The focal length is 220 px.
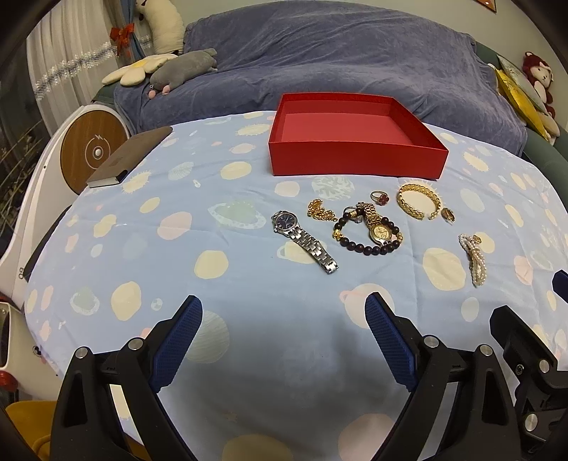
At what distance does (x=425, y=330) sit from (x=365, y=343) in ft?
0.177

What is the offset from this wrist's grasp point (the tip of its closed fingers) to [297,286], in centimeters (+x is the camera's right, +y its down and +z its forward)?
(1.1, 0.6, 5.0)

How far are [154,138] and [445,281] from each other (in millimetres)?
592

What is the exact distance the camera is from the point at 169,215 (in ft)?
0.828

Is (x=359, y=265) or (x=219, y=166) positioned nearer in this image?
(x=359, y=265)

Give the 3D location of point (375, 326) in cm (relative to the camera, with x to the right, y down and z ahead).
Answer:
(4.8, 4.6, 10.3)

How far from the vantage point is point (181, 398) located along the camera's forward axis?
12.3 centimetres

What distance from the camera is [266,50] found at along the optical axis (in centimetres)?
91.0

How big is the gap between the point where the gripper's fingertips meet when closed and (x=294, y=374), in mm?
64

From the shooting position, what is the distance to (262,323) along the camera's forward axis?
0.535ft

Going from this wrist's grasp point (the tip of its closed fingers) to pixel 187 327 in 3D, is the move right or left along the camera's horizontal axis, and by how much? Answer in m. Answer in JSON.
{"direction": "left", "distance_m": 0.046}

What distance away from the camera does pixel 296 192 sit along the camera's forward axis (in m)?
0.255

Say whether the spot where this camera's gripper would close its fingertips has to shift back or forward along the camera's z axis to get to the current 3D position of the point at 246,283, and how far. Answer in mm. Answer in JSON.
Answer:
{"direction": "forward", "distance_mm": 56}

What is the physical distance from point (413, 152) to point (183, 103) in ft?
3.310

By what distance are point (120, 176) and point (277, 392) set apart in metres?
0.439

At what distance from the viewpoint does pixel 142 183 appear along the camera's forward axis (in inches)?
12.34

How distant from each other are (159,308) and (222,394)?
0.325 feet

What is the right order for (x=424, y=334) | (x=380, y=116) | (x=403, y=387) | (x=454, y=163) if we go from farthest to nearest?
1. (x=380, y=116)
2. (x=454, y=163)
3. (x=424, y=334)
4. (x=403, y=387)

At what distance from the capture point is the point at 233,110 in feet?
2.666

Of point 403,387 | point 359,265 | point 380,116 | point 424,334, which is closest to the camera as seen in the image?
point 403,387

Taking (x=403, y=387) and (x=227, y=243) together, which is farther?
(x=227, y=243)

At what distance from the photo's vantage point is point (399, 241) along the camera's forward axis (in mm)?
196

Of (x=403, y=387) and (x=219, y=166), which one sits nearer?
(x=403, y=387)

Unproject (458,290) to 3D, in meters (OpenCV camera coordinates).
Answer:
(0.164, 0.050, 0.157)

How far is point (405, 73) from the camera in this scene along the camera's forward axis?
74.5cm

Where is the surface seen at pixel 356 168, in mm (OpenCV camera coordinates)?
(90, -89, 258)

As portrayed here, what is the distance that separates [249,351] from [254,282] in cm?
6.0
